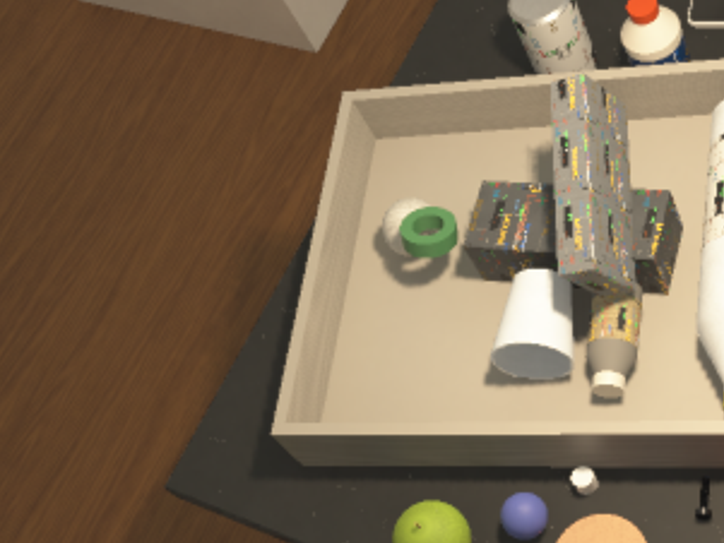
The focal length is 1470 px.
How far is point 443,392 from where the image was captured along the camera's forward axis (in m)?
1.440

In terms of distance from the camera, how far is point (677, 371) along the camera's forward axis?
135.6 centimetres

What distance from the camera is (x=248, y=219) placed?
97.00 inches

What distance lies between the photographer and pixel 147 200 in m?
2.570

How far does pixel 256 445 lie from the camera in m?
1.495

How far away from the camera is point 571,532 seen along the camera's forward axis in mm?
1314

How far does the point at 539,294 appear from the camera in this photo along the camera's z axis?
1.372 metres

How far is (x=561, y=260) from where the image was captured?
1.306 m
